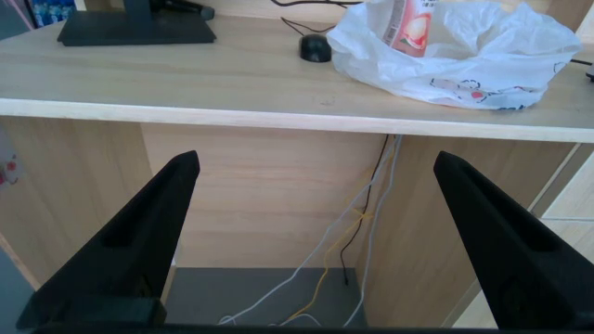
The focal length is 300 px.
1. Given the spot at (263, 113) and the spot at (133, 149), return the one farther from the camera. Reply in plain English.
The spot at (133, 149) is the farther one.
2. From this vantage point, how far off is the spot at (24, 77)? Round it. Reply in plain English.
Depth: 13 inches.
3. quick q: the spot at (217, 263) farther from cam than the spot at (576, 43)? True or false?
True.
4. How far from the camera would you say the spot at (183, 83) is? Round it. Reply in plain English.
Roughly 14 inches.
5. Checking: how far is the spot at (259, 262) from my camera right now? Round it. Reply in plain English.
Around 49 inches.
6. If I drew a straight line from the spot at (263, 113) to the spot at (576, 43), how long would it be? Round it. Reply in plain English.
Around 18 inches, point to point.
